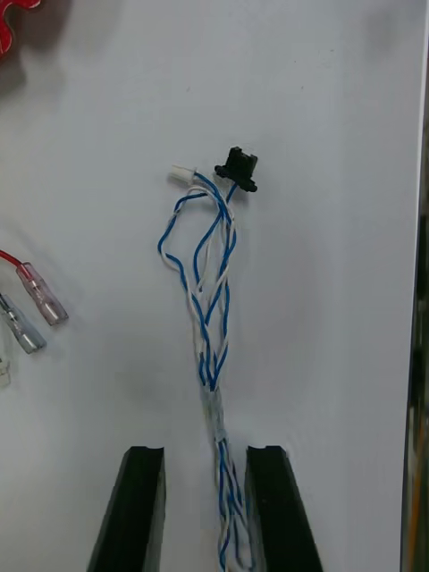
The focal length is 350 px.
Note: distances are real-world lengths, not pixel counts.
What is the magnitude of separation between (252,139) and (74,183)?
0.200 ft

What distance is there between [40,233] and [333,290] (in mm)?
101

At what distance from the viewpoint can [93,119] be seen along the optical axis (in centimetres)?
11.6

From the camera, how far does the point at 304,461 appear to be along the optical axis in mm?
126

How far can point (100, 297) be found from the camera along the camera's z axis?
0.394ft

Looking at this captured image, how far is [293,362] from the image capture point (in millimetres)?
123

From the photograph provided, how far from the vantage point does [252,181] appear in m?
0.112

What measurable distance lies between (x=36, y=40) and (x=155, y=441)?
141mm

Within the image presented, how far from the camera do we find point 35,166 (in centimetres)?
11.7

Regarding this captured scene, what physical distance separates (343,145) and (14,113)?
110 millimetres

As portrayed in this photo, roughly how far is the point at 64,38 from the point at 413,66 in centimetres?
11.4

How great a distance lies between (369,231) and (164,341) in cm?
7.9

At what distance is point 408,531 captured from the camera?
0.127 metres

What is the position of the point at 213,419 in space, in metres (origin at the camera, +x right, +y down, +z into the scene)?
(0.002, 0.047, 0.124)

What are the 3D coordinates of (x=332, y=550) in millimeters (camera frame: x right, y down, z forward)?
(46, 97, 128)

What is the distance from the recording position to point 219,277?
120 mm

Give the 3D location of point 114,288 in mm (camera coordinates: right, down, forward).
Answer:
(-31, 1, 120)

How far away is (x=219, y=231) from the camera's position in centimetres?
11.9
